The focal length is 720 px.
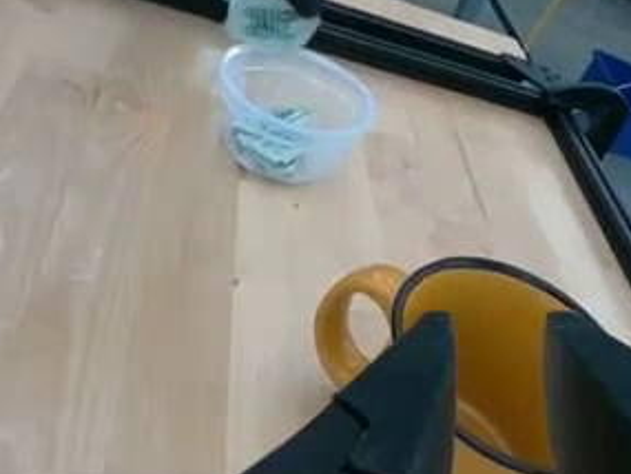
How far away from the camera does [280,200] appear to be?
461mm

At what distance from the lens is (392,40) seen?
680 mm

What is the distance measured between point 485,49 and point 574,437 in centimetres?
69.5

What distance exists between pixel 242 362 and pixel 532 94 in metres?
0.447

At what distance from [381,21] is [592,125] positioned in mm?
234

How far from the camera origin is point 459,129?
0.608 m

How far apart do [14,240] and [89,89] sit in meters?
0.145

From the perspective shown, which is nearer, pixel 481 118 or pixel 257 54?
pixel 257 54

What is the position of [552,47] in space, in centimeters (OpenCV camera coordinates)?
(109.9, -87.9, 316.9)

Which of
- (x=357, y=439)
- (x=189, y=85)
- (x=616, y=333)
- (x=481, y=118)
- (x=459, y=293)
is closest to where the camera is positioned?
(x=357, y=439)

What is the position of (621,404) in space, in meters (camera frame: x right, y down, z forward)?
(0.032, 0.017, 0.070)

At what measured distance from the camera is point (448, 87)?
0.661 meters

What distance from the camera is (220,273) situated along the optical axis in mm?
398

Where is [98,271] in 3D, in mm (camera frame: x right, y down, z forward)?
(-105, 17, 374)

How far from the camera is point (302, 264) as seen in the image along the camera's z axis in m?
0.421

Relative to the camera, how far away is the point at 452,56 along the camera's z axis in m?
0.692

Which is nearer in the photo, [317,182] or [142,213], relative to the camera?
[142,213]

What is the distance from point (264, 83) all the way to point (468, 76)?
0.246m

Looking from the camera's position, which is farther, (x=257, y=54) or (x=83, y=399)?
(x=257, y=54)

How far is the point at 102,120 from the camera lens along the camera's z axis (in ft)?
1.519

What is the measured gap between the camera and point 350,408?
0.073m

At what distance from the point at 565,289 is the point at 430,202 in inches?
4.51

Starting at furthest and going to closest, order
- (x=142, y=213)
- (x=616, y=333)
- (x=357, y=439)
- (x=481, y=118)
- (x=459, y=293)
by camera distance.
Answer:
(x=481, y=118) → (x=616, y=333) → (x=142, y=213) → (x=459, y=293) → (x=357, y=439)
